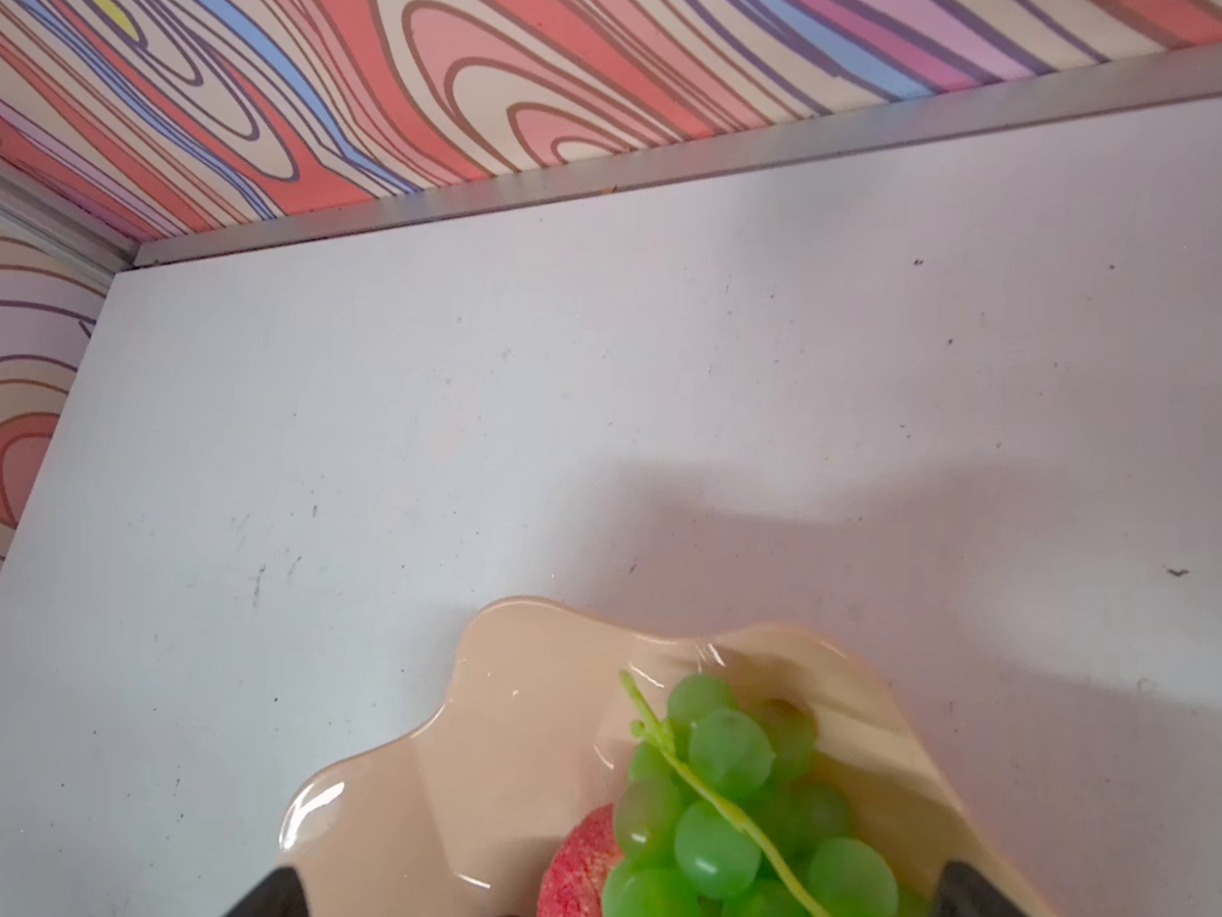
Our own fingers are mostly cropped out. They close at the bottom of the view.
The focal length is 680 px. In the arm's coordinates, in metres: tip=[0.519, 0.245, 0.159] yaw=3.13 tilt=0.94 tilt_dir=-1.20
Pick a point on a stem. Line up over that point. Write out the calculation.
Stem: at (737, 823)
Spot straight below the gripper: (750, 862)
Gap right in the image ~ -0.002 m
Gap up in the image ~ 0.007 m
Image right, in the arm's axes = (cos(yaw), sin(yaw)) = (cos(3.13), sin(3.13)) = (-1.000, 0.012)
Image up, in the arm's axes = (-sin(yaw), cos(yaw)) = (-0.012, -1.000)
Move = gap right * image right + gap up * image up = -0.002 * (-1.000, 0.012) + 0.007 * (-0.012, -1.000) = (0.002, -0.007) m
Goal = tip + move = (0.519, 0.245) + (0.002, -0.007) = (0.521, 0.238) m
Distance to move = sqrt(0.002**2 + (-0.007)**2) = 0.007 m
Lined up already (within 0.02 m)? 0.007 < 0.02, so yes
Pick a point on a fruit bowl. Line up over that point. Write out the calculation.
Fruit bowl: at (516, 633)
Spot straight below the gripper: (750, 862)
Gap right in the image ~ -0.077 m
Gap up in the image ~ 0.059 m
Image right, in the arm's axes = (cos(yaw), sin(yaw)) = (cos(3.13), sin(3.13)) = (-1.000, 0.012)
Image up, in the arm's axes = (-sin(yaw), cos(yaw)) = (-0.012, -1.000)
Move = gap right * image right + gap up * image up = -0.077 * (-1.000, 0.012) + 0.059 * (-0.012, -1.000) = (0.076, -0.060) m
Goal = tip + move = (0.519, 0.245) + (0.076, -0.060) = (0.595, 0.185) m
Distance to move = sqrt(0.076**2 + (-0.060)**2) = 0.097 m
Lined up already (within 0.02 m)? 0.097 >= 0.02, so no
